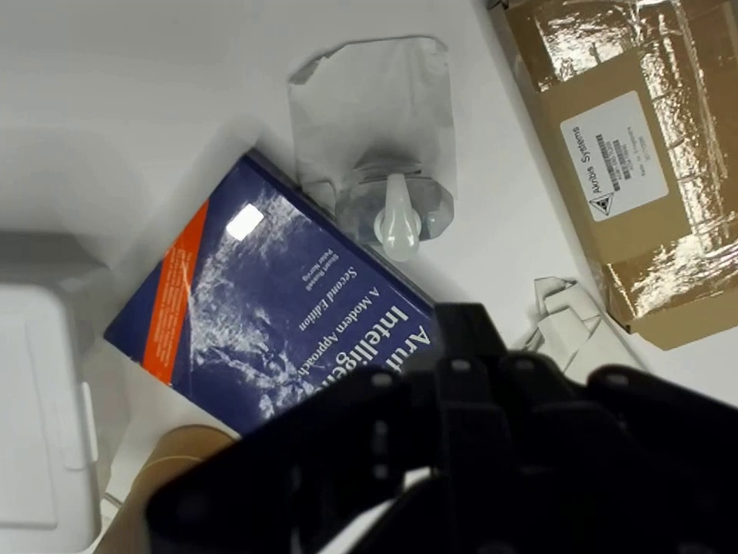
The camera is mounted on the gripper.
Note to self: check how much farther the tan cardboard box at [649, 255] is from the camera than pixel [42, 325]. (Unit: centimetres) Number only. 7.0
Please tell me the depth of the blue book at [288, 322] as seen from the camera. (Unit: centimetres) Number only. 42.1
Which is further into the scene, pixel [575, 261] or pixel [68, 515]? pixel [575, 261]
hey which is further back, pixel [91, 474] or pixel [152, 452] pixel [152, 452]
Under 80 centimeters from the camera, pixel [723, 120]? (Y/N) Y.
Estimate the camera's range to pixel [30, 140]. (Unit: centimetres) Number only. 42.0
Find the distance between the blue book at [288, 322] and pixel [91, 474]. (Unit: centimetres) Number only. 16.6
